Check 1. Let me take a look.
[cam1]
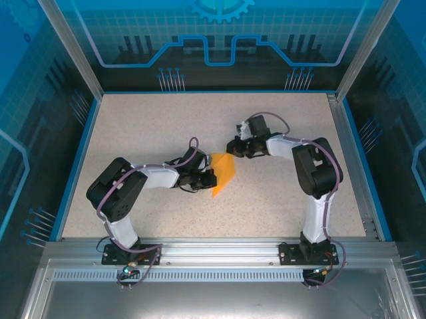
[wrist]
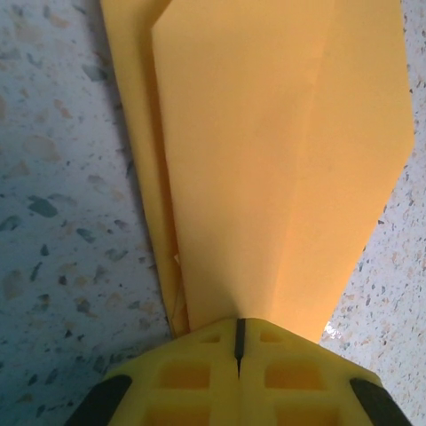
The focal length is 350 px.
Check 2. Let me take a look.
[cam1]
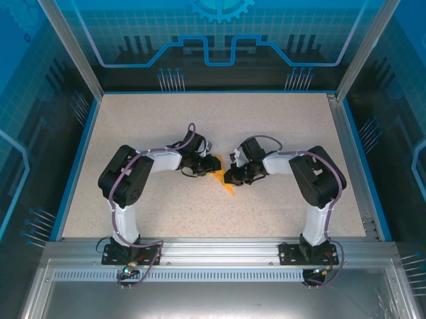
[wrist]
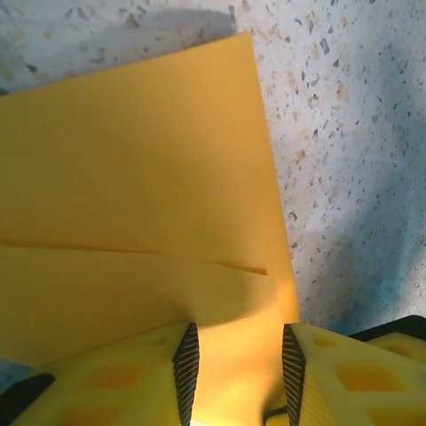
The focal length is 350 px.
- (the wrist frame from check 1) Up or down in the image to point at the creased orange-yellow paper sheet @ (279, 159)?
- up
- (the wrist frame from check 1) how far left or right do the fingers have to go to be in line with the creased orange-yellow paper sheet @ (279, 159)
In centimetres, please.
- right: 0.9 centimeters
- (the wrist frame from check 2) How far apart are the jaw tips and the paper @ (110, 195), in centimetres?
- 5.2 centimeters
